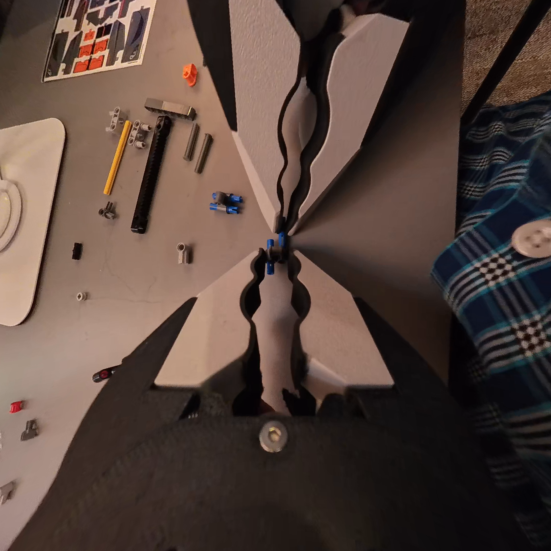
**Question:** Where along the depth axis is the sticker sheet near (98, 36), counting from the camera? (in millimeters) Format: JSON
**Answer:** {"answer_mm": 250}

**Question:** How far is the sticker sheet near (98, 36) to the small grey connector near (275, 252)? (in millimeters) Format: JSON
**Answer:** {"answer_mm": 329}

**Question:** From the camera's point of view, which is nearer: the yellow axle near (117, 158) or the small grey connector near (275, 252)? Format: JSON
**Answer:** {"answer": "small grey connector"}

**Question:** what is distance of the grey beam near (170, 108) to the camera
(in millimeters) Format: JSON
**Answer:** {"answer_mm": 195}

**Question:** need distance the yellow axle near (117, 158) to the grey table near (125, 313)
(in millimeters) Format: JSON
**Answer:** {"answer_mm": 142}

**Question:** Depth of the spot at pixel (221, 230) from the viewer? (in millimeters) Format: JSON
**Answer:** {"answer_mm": 174}

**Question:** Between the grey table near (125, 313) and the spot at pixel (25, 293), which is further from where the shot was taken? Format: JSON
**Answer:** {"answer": "spot at pixel (25, 293)"}

